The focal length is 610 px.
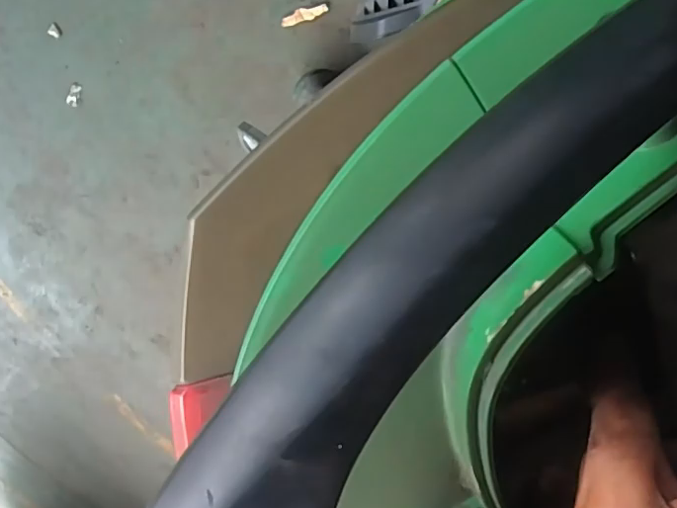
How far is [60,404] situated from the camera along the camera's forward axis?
5.138 feet

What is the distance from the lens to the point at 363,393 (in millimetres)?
152

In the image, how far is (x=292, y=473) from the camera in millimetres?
157

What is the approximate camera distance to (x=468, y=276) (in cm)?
14.7

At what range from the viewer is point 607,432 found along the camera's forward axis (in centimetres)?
19.4

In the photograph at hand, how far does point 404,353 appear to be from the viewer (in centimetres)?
15.0

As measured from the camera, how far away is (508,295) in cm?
19.9

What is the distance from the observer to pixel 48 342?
57.30 inches

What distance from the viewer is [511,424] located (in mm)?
272
